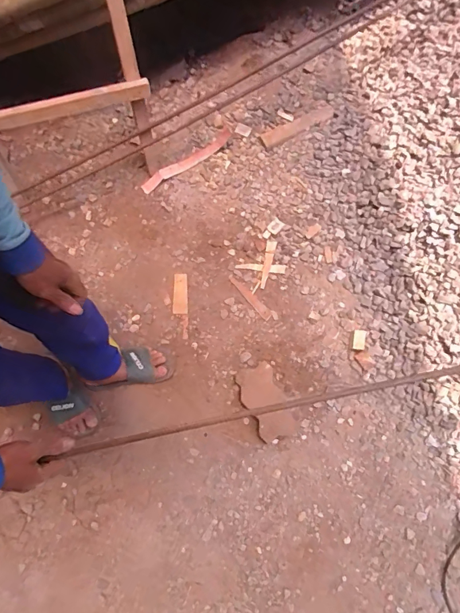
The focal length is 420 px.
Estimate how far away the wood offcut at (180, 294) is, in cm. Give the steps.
Edges: (179, 273), (180, 315)
Physical size ≈ 12.7 cm
Apparent size = √((180 − 179)² + (315 − 273)²) = 42 px
Depth = focal length × physical size ÷ apparent size = 420 × 12.7 ÷ 42 = 127.0 cm
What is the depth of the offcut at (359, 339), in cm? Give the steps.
Edges: (360, 329), (357, 351)
Physical size ≈ 6.3 cm
Apparent size = √((360 − 357)² + (351 − 329)²) = 22 px
Depth = focal length × physical size ÷ apparent size = 420 × 6.3 ÷ 22 = 120.3 cm
